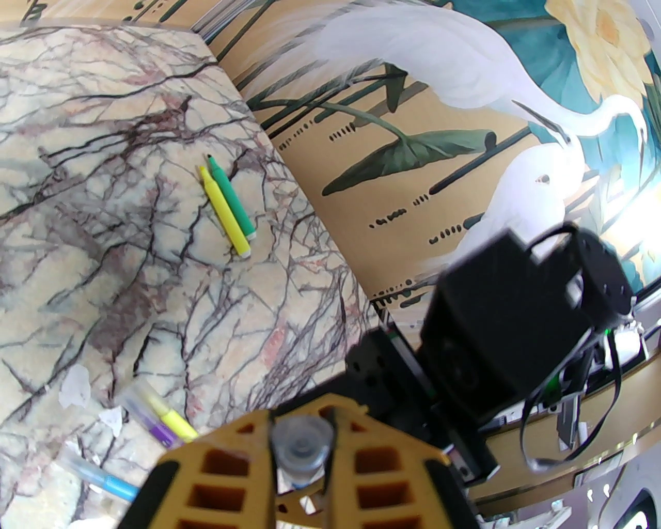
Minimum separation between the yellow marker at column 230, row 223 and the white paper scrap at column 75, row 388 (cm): 23.1
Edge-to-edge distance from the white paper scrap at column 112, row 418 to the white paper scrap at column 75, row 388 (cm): 1.2
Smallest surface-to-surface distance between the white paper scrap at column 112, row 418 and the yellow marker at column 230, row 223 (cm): 23.0
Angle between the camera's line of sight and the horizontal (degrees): 25
